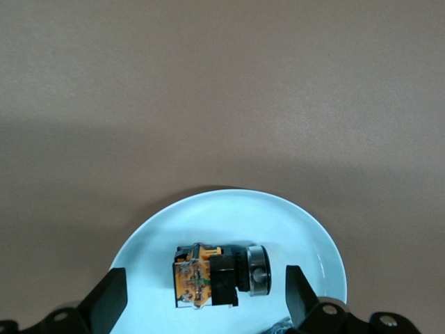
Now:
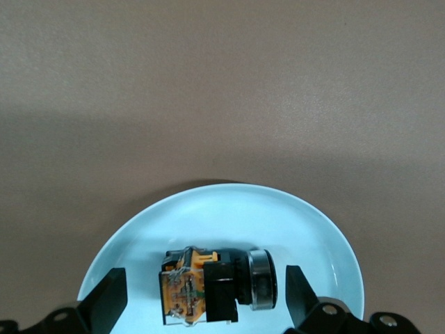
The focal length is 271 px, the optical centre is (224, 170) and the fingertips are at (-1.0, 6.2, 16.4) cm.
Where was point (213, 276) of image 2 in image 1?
[217, 267]
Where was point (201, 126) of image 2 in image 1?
[206, 141]
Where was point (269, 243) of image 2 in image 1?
[265, 240]
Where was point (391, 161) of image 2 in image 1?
[370, 170]
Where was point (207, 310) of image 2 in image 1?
[212, 295]
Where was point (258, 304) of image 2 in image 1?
[255, 291]
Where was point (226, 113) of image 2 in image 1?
[228, 129]
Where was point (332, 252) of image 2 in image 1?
[320, 249]
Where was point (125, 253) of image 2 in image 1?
[144, 248]
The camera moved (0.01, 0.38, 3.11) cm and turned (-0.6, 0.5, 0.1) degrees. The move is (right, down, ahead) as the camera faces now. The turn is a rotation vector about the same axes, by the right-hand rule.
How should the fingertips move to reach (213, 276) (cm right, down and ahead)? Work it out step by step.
Match in image 1: (217, 267)
Lens distortion: small
Without the rotation = (217, 267) rotated by (0.6, -0.5, -0.1) degrees = (215, 264)
Disparity in y = 264 − 276 = -12 px
Pixels from centre = 264 − 170 = 94 px
Depth = (focal length × move down − pixels from centre × move ahead) / disparity = (271 × 0.38 − 94 × 3.11) / (-12) = (102.98 − 292.34) / (-12) = -189.36 / (-12) = 15.8 cm
Right of the camera = (x − centre x) × depth / focal length = (213 − 224) × 15.8 / 271 = -0.6 cm
Down from the camera = (y − centre y) × depth / focal length = (276 − 170) × 15.8 / 271 = 6.2 cm
From the fingertips = (right, down, depth) − fingertips = (-0.6, 6.2, 15.8) − (-1.0, 6.2, 16.4) = (0.4, 0.0, -0.6) cm
Is that point where the fingertips would close? yes
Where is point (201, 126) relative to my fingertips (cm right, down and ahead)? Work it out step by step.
Match in image 1: (206, 141)
Lens distortion: small
Without the rotation = (206, 141) rotated by (0.6, -0.5, -0.1) degrees = (204, 138)
Disparity in y = 138 − 126 = 12 px
Pixels from centre = 138 − 170 = -32 px
Depth = (focal length × move down − pixels from centre × move ahead) / disparity = (271 × 0.38 − (-32) × 3.11) / 12 = (102.98 − (-99.52)) / 12 = 202.5 / 12 = 16.9 cm
Right of the camera = (x − centre x) × depth / focal length = (201 − 224) × 16.9 / 271 = -1.4 cm
Down from the camera = (y − centre y) × depth / focal length = (126 − 170) × 16.9 / 271 = -2.7 cm
From the fingertips = (right, down, depth) − fingertips = (-1.4, -2.7, 16.9) − (-1.0, 6.2, 16.4) = (-0.4, -8.9, 0.5) cm
Is that point where the fingertips would close? no
